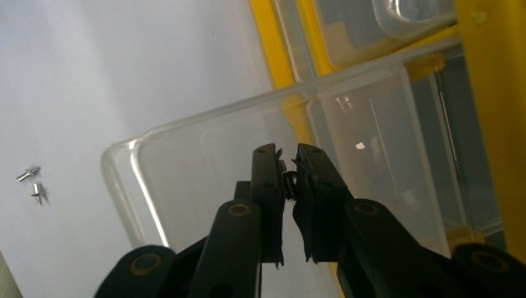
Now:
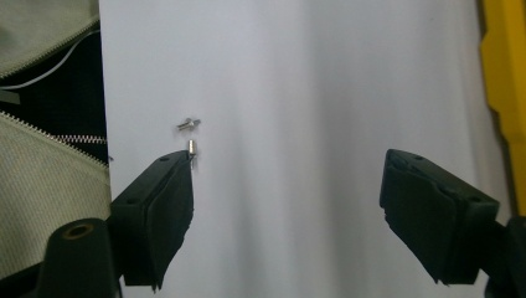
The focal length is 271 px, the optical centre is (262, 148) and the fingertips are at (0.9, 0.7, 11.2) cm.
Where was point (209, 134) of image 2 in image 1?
[50, 174]
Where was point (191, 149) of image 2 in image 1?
[37, 190]
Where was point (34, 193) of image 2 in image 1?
out of view
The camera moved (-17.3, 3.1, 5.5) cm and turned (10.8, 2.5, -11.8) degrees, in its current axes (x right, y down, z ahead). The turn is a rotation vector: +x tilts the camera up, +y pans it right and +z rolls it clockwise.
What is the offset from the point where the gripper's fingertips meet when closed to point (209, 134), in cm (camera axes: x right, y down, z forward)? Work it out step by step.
In image 1: (50, 174)
Lens distortion: small
Without the rotation = (50, 174) rotated by (-10.8, -2.5, 11.8) degrees = (19, 180)
Parallax in x = 19 - 209 = -190 px
Pixels from centre = 19 - 262 = -243 px
Depth = (focal length · move right - pixels from centre · move ahead) / parallax = (271 · (-17.3) - (-243) · 5.5) / (-190) = (-4688.3 - (-1336.5)) / (-190) = -3351.8 / (-190) = 17.6 cm
Right of the camera = (x - centre x) · depth / focal length = (209 - 262) · 17.6 / 271 = -3.4 cm
Down from the camera = (y - centre y) · depth / focal length = (134 - 148) · 17.6 / 271 = -0.9 cm
From the fingertips = (right, down, depth) - fingertips = (-3.4, -0.9, 17.6) - (0.9, 0.7, 11.2) = (-4.3, -1.6, 6.4) cm
Between the fingers? no
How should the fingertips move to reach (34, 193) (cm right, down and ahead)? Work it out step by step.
In image 1: out of view, so can't triangulate
Estimated depth ≈ 17.5 cm
Right of the camera ≈ -14.9 cm
Down from the camera ≈ 2.9 cm
From the fingertips = (right, down, depth) - fingertips = (-14.9, 2.9, 17.5) - (0.9, 0.7, 11.2) = (-15.8, 2.2, 6.3) cm
Between the fingers? no
